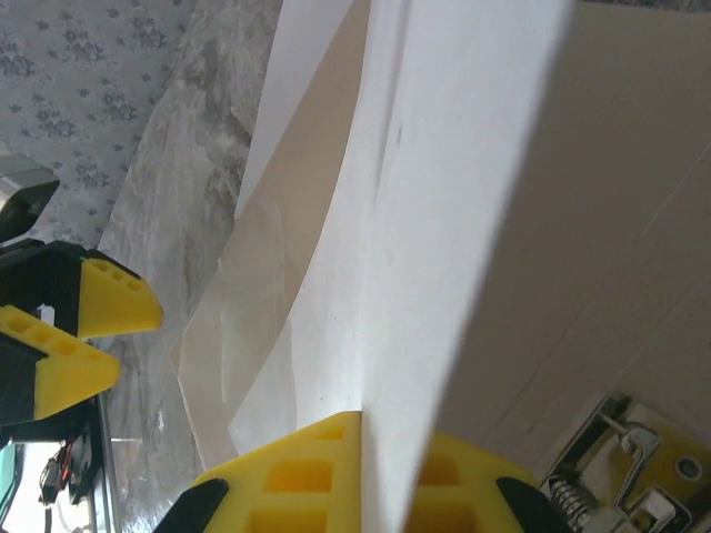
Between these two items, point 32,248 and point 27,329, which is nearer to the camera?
point 27,329

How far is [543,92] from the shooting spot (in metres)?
0.118

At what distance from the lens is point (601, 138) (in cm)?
14.5

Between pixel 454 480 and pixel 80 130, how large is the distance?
0.742m

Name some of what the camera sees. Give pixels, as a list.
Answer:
- paper [444,222]

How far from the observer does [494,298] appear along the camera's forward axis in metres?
0.160

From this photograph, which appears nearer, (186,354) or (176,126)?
(186,354)

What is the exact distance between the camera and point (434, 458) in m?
0.071

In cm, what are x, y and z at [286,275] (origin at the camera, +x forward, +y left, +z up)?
(26.4, 4.3, -0.5)

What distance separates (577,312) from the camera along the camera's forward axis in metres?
0.138

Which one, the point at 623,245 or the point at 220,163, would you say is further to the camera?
the point at 220,163

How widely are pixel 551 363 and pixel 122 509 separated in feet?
1.273

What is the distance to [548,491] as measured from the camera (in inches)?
5.02

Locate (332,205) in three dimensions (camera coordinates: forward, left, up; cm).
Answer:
(24.3, 1.4, 3.4)

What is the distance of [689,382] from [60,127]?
75.7cm

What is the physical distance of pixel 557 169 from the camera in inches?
6.03

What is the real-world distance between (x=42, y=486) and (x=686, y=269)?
0.598 metres

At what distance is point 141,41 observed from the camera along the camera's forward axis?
24.24 inches
